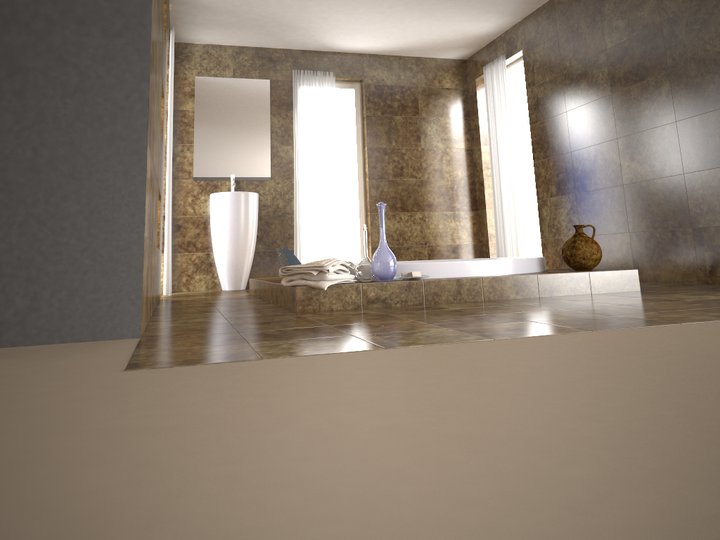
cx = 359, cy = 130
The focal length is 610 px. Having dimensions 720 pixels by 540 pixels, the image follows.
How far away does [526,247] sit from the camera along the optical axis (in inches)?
256

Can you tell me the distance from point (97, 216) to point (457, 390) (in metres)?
1.56

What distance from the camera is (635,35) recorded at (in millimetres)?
4504

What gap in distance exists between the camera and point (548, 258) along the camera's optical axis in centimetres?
550

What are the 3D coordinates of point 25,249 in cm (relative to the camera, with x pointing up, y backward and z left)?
(-41, -211, 116)

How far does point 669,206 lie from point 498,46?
2.77 meters

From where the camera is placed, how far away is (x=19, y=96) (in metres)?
2.20

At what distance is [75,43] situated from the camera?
2.30 metres

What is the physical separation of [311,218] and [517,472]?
5.62 meters

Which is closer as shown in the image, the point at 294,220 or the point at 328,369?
the point at 328,369

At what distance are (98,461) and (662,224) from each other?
421cm

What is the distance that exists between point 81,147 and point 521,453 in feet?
6.36

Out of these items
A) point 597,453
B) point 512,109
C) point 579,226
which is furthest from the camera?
point 512,109

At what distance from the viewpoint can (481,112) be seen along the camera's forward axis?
688 centimetres

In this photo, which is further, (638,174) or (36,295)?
(638,174)

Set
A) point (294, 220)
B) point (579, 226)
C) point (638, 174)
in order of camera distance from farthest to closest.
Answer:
point (294, 220) > point (638, 174) > point (579, 226)

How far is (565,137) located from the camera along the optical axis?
530cm

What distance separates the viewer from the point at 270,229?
20.1 feet

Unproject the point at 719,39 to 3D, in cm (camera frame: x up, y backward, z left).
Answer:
(57, -380, -225)

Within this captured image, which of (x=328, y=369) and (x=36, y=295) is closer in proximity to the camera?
(x=328, y=369)

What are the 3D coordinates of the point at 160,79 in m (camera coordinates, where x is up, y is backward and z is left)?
(0.30, -3.55, 1.16)

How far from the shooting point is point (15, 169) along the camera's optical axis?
7.05ft

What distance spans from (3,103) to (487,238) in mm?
5305
